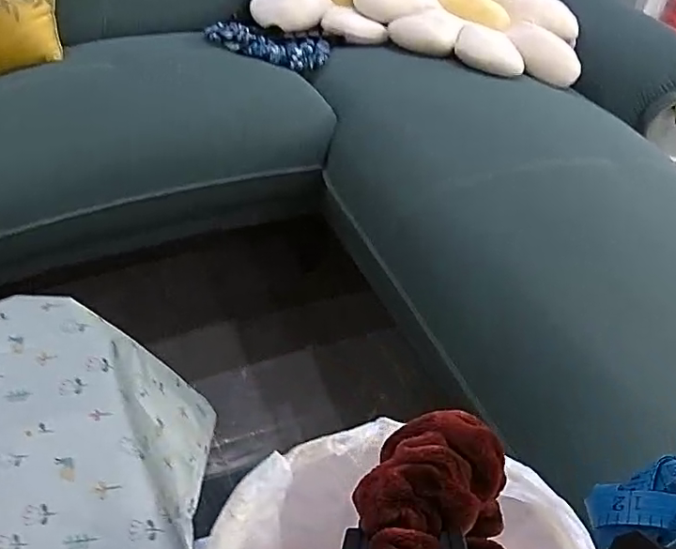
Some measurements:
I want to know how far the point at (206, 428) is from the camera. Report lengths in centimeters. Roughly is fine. Close to 60cm.
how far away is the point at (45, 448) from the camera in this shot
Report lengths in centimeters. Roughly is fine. The camera is 36cm from the point at (45, 448).
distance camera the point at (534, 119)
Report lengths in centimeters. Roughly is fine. I'd estimate 98cm.
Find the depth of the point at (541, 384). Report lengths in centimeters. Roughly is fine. Maybe 58cm.
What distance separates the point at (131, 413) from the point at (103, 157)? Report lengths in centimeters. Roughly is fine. About 51cm.
